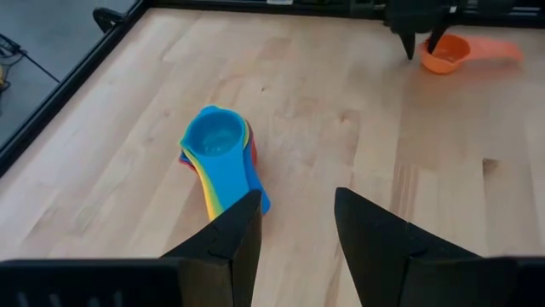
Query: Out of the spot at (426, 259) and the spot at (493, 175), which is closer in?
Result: spot at (426, 259)
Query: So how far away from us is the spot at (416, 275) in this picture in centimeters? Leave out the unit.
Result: 5.6
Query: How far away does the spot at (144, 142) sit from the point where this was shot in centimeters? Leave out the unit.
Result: 39.8
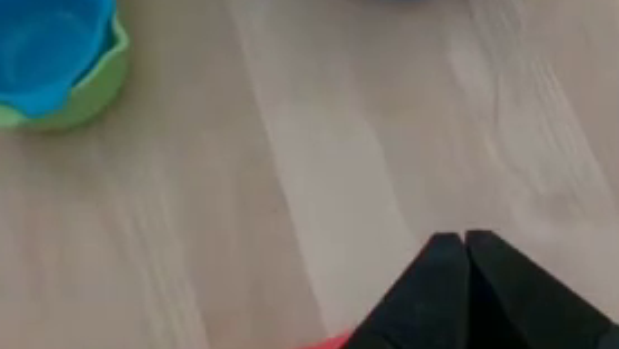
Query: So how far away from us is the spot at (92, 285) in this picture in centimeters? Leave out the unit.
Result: 31.3
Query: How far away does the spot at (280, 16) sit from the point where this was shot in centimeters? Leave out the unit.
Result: 35.2
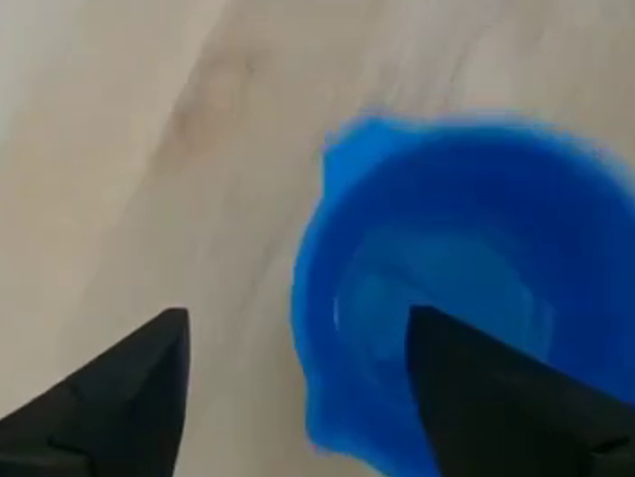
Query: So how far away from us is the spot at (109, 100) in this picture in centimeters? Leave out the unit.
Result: 17.6
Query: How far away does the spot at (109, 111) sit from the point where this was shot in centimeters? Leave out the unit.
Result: 17.6
